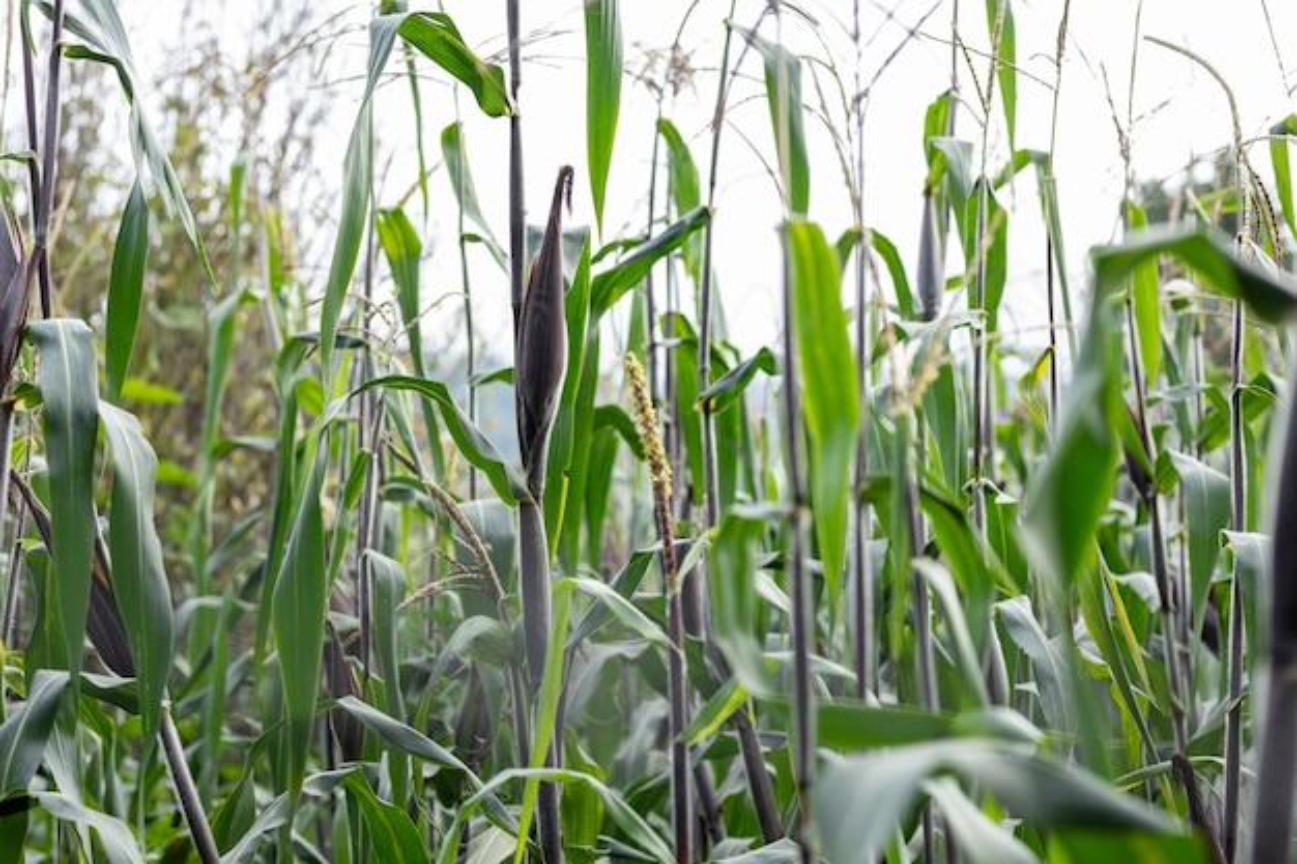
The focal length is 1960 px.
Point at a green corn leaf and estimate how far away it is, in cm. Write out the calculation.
Location: (825, 388)
Edges: (813, 226), (838, 595)
Size in the image = sqrt((838 - 813)^2 + (595 - 226)^2) = 370 px
Real size ≈ 30.0 cm
Depth = focal length * real size / size in the image = 1960 * 30.0 / 370 = 158.9 cm
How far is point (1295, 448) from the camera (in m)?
1.406
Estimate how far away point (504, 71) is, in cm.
226.0
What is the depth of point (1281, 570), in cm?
140.6
